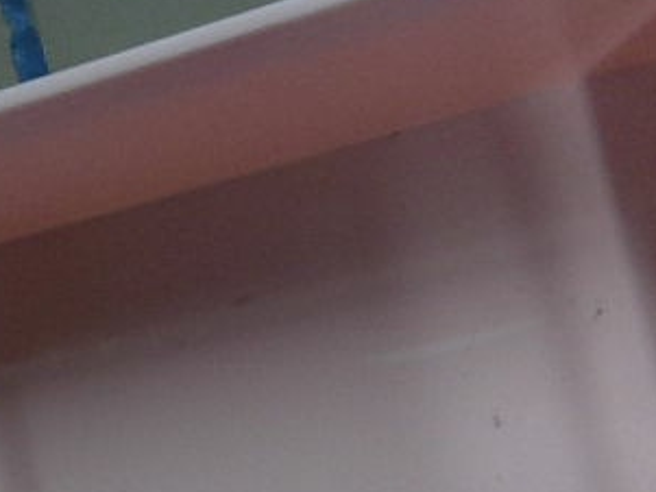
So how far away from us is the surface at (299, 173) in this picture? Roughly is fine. About 31 centimeters from the camera.
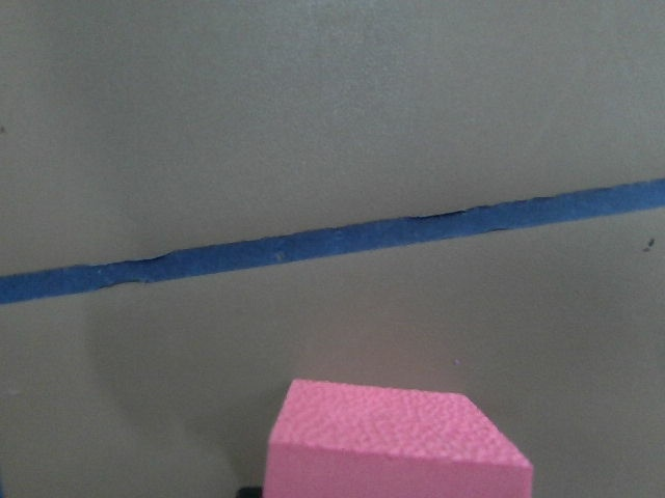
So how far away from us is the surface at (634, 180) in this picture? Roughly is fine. About 17 centimeters from the camera.
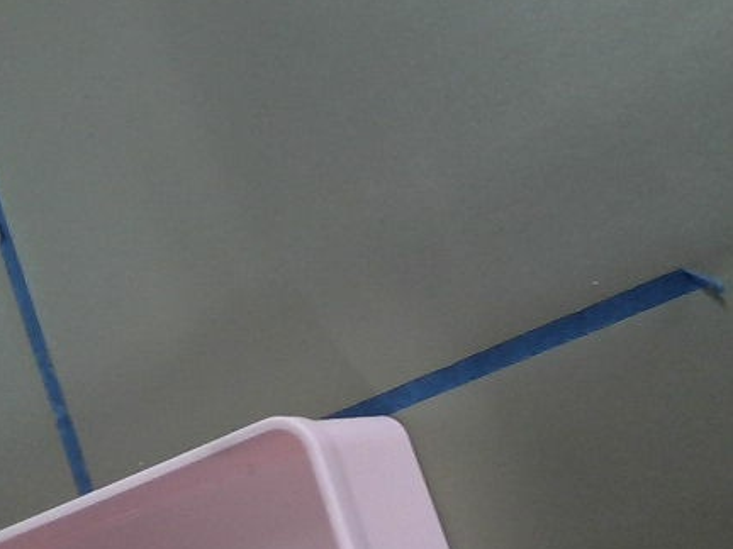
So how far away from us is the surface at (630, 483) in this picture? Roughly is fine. About 30 centimeters from the camera.
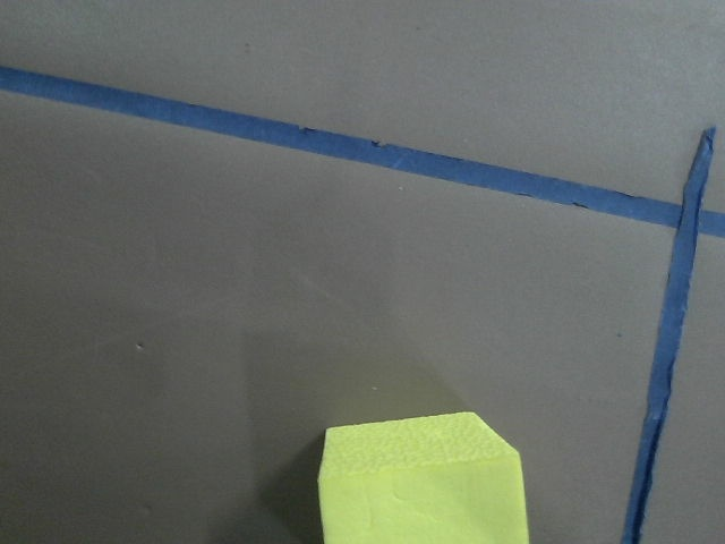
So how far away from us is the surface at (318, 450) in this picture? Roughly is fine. About 21 centimeters from the camera.
